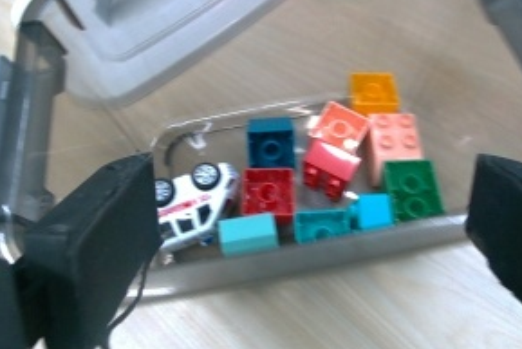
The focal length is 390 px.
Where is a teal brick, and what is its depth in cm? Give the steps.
Pixel: (318, 223)
Edges: (295, 226), (349, 226)
Size in the image = 349 - 295 = 54 px
Real size ≈ 3.3 cm
Distance from the camera = focal length * real size / size in the image = 390 * 3.3 / 54 = 23.8 cm
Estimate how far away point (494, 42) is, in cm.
20.1
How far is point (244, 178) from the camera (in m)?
0.25
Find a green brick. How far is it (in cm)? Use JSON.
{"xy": [409, 181], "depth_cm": 25.0}
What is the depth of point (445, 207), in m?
0.27
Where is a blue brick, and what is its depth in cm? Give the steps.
Pixel: (268, 131)
Edges: (270, 118), (270, 167)
Size in the image = 167 - 118 = 49 px
Real size ≈ 3.3 cm
Distance from the camera = focal length * real size / size in the image = 390 * 3.3 / 49 = 26.3 cm
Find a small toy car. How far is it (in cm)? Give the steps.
Pixel: (194, 196)
Edges: (195, 169), (203, 243)
Size in the image = sqrt((203 - 195)^2 + (243 - 169)^2) = 74 px
Real size ≈ 4.3 cm
Distance from the camera = focal length * real size / size in the image = 390 * 4.3 / 74 = 22.7 cm
